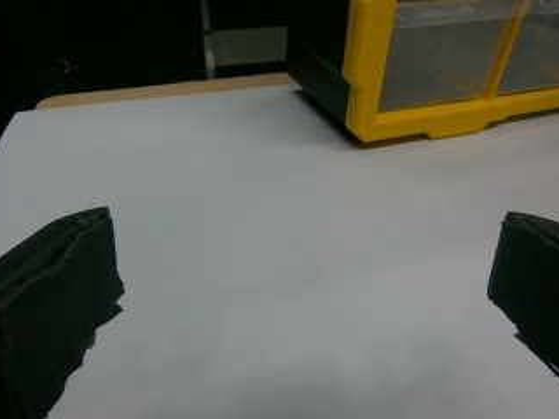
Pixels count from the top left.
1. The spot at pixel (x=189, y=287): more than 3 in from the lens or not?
yes
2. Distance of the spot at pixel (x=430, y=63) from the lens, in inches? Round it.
Around 12 in.
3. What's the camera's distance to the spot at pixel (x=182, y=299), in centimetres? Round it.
It's roughly 19 cm from the lens.
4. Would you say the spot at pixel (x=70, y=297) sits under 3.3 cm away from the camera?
no
